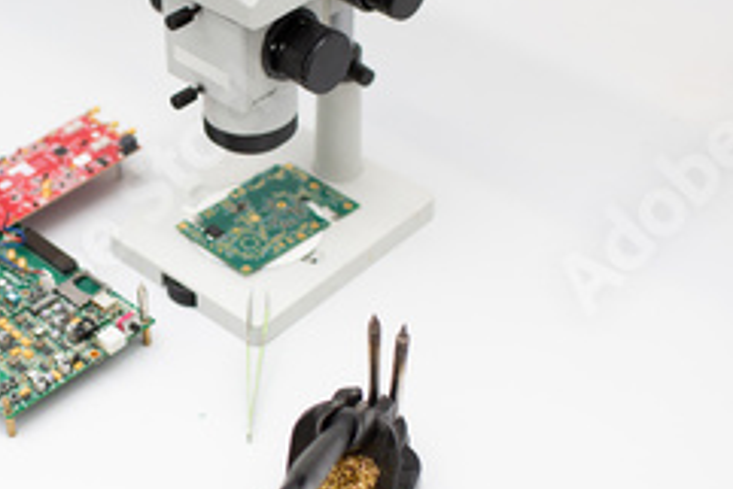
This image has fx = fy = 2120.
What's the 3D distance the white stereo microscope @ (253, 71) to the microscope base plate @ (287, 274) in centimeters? 18
